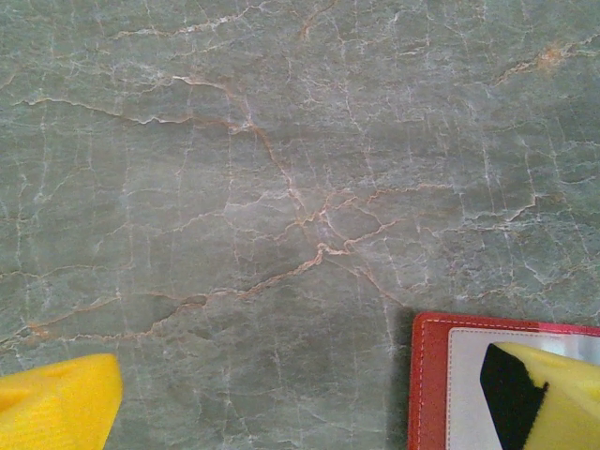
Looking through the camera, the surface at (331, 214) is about 17 centimetres away.
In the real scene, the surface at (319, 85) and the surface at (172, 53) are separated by 7 centimetres, point to point.
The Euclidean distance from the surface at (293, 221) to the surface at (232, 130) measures 5 centimetres.
